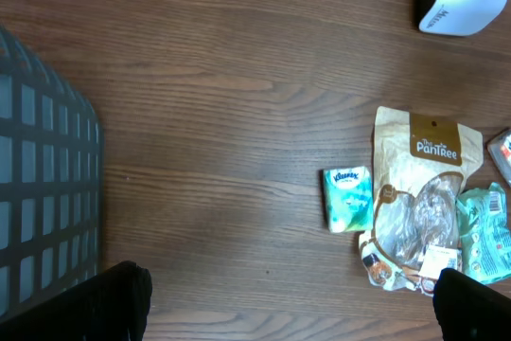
After spinning the image half a turn, is the teal packet at (490, 265) on the left-hand side?
yes
In a selfie-style mirrored version of this photo, is the teal packet at (490, 265) on the right side?
no
